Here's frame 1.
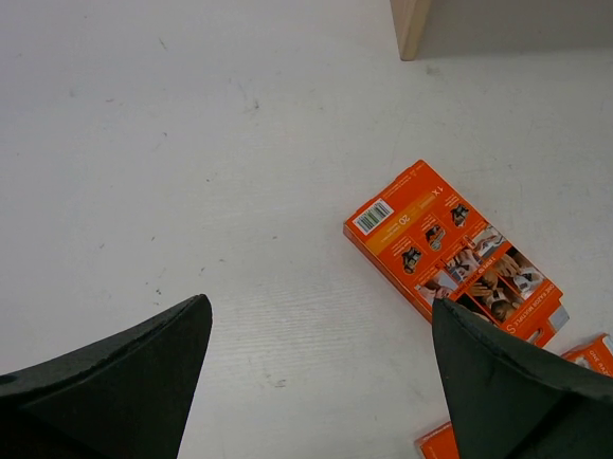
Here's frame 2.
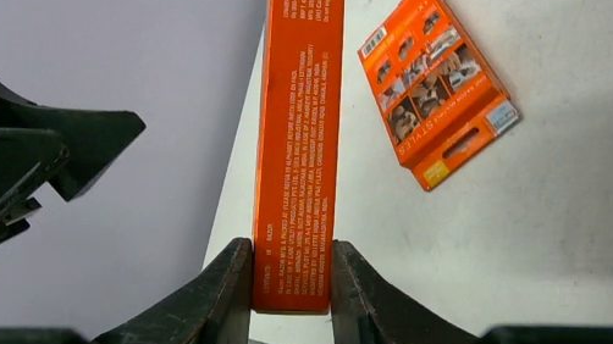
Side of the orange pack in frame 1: right.
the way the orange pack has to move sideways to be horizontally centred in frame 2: left.
